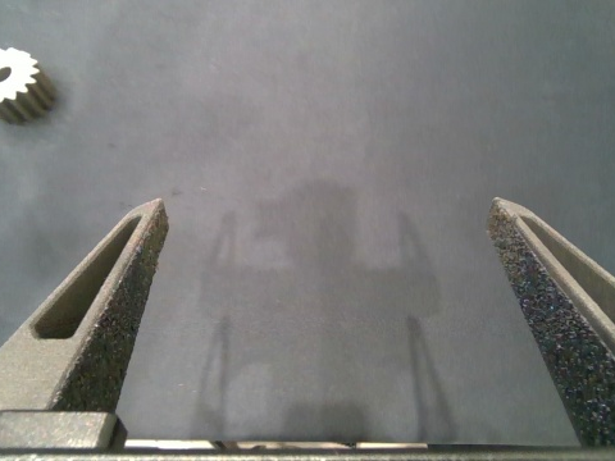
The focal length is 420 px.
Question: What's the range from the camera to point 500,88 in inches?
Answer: 11.5

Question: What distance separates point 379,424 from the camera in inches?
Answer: 8.3

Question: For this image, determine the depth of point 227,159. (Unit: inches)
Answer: 10.4

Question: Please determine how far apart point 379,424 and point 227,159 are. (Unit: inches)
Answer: 7.0

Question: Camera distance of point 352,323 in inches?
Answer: 9.0

